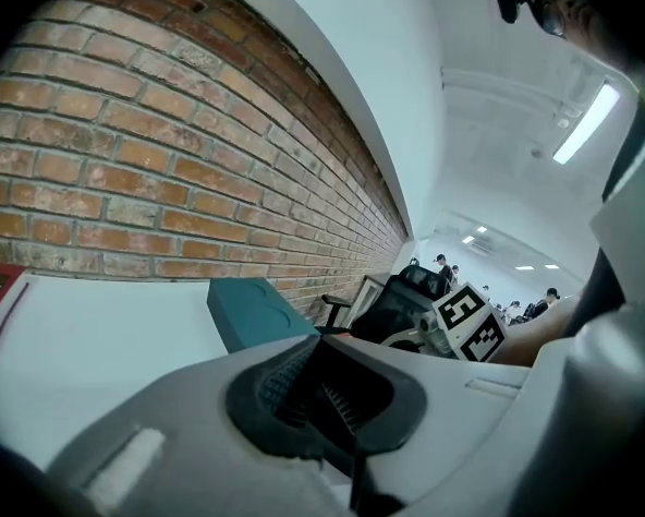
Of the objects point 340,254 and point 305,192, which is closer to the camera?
point 305,192

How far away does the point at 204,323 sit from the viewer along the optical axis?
0.28 meters

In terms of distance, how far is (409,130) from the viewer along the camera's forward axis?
0.70 meters

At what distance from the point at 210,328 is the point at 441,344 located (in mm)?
393

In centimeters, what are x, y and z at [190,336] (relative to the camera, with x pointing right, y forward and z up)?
(-24.2, 23.5, -14.5)

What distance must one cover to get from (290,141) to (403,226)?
2042 mm

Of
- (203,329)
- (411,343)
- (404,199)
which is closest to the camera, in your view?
(411,343)

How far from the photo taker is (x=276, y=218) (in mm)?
517

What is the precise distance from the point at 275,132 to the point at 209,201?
0.843 ft

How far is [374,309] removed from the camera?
3.836ft

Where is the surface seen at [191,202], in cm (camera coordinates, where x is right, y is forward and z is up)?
(-29.9, 30.3, 12.9)

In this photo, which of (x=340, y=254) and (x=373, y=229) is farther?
(x=373, y=229)

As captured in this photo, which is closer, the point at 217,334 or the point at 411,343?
the point at 411,343

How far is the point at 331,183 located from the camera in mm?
650

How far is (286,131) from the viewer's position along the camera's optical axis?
1.307 feet

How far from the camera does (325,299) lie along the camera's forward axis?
0.94 meters

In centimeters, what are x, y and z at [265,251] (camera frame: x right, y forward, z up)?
(-19.4, 53.8, 2.4)

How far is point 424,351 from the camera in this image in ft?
0.61

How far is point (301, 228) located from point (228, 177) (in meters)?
0.33

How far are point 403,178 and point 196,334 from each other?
3.820 feet

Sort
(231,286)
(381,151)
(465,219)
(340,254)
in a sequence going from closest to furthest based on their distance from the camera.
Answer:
(231,286) < (381,151) < (340,254) < (465,219)

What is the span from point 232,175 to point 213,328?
360mm

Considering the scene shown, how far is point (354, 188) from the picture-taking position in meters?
0.80
